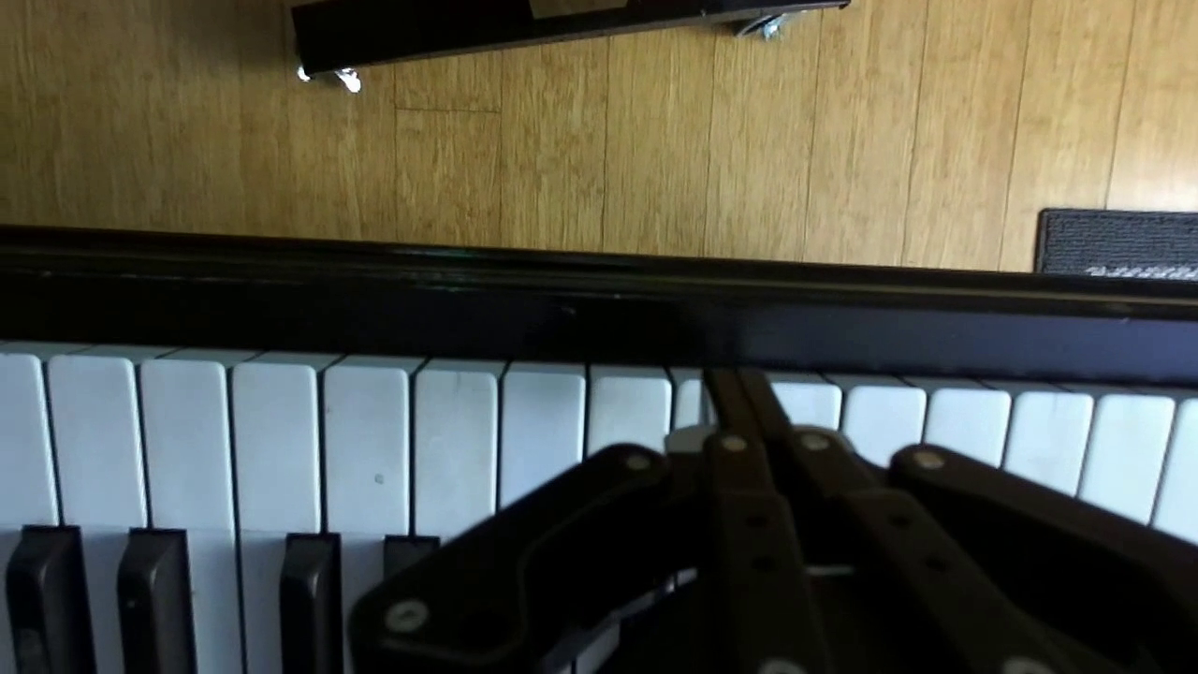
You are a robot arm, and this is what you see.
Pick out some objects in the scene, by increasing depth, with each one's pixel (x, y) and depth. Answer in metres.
1. black piano: [212, 448]; 0.185 m
2. dark gray mat: [1072, 241]; 0.952 m

